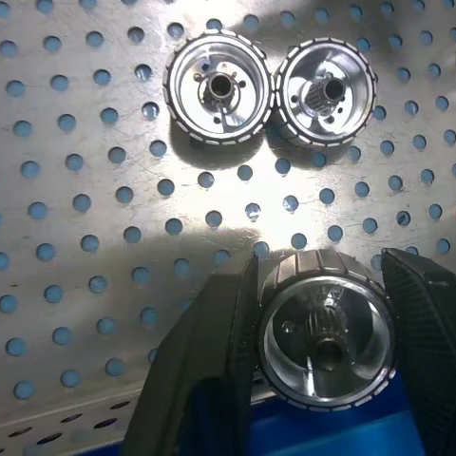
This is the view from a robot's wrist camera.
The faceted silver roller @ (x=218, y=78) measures 3.5 cm across.
